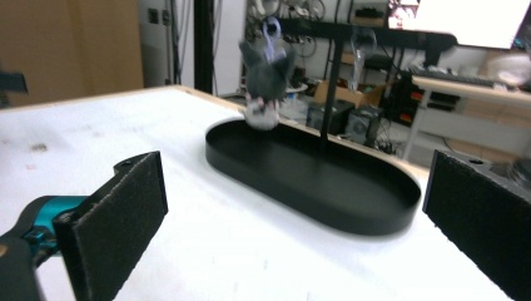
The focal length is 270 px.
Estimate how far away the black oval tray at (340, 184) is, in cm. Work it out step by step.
True size ≈ 28.4 cm
Edges: (206, 136), (412, 214)
Size in pixels = √((412 - 206)² + (214 - 136)²) = 220 px
Distance = focal length × true size / size in pixels = 270 × 28.4 / 220 = 34.9 cm
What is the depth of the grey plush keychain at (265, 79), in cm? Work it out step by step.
True size ≈ 6.4 cm
Edges: (246, 81), (289, 77)
Size in pixels = √((289 - 246)² + (81 - 77)²) = 43 px
Distance = focal length × true size / size in pixels = 270 × 6.4 / 43 = 40.2 cm
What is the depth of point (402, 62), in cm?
279.8
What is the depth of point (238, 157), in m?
0.401
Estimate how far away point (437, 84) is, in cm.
121.0
